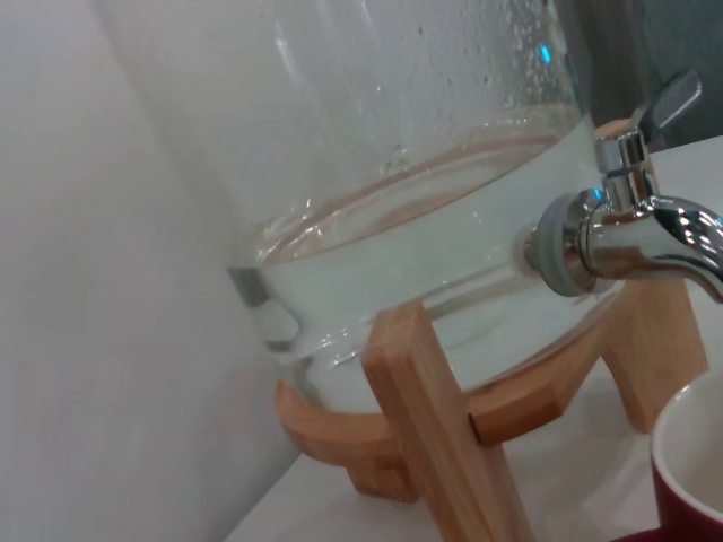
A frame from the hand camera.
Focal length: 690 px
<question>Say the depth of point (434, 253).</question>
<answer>I'd say 211 mm.</answer>
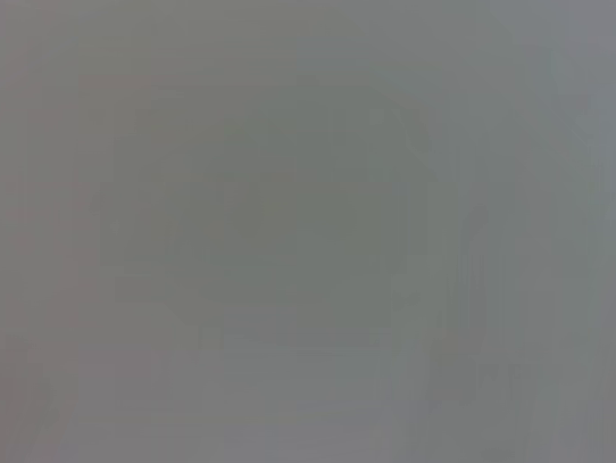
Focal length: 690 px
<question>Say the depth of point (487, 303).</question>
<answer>I'd say 458 mm.</answer>
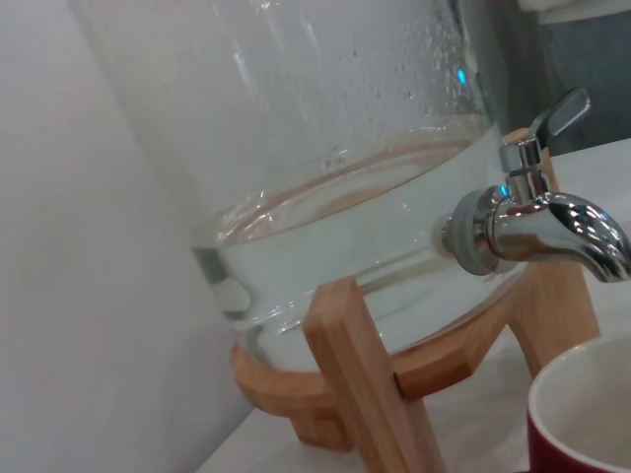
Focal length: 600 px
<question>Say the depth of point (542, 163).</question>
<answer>I'd say 209 mm.</answer>
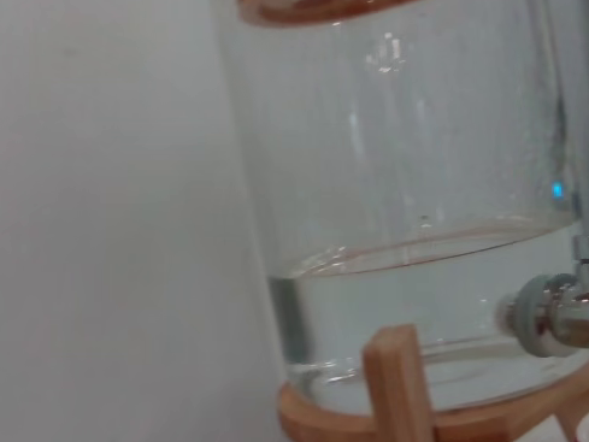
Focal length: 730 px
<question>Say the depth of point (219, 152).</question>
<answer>I'd say 502 mm.</answer>
